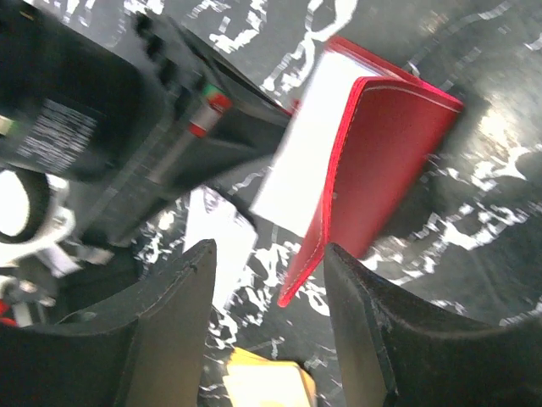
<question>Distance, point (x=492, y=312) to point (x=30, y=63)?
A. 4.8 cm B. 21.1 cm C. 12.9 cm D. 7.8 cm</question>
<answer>B. 21.1 cm</answer>
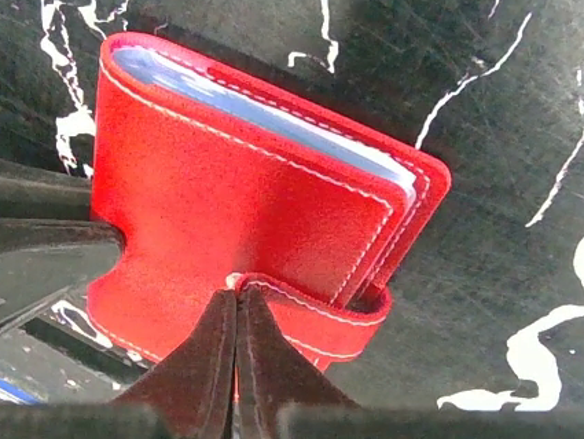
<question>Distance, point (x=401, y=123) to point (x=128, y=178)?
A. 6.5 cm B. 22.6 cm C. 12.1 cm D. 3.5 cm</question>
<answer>A. 6.5 cm</answer>
